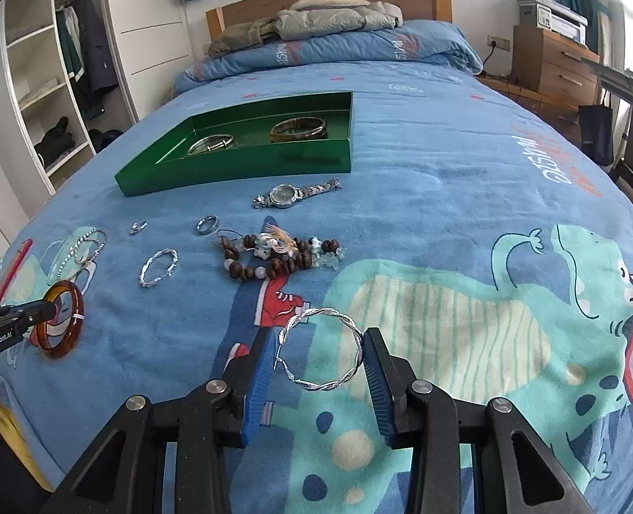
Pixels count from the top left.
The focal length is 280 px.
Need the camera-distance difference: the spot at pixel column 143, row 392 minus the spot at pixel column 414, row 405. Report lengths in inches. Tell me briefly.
The spot at pixel column 143, row 392 is farther by 2.3 in.
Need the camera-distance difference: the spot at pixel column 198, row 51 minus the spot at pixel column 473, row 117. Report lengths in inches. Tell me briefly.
The spot at pixel column 198, row 51 is farther by 44.0 in.
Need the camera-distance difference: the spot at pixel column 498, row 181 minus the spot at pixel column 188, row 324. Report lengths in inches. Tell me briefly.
The spot at pixel column 498, row 181 is farther by 2.5 in.
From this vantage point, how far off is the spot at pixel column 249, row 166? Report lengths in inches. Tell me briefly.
Depth: 10.1 in.
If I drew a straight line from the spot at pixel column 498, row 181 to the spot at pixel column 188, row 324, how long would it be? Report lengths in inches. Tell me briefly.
That's roughly 11.5 in.
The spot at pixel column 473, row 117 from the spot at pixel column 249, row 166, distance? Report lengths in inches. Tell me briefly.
I get 14.9 in.
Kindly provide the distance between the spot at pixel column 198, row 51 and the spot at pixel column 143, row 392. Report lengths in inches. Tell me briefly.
Looks like 88.5 in.
